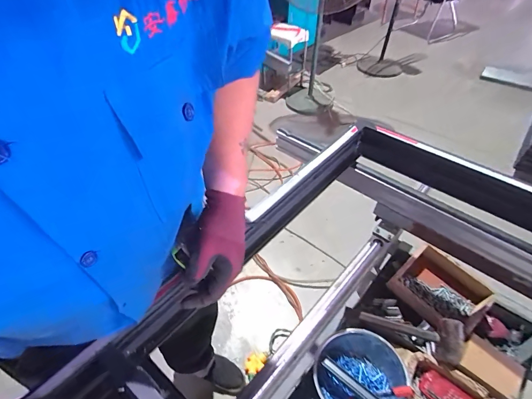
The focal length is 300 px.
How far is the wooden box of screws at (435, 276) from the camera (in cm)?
84.3
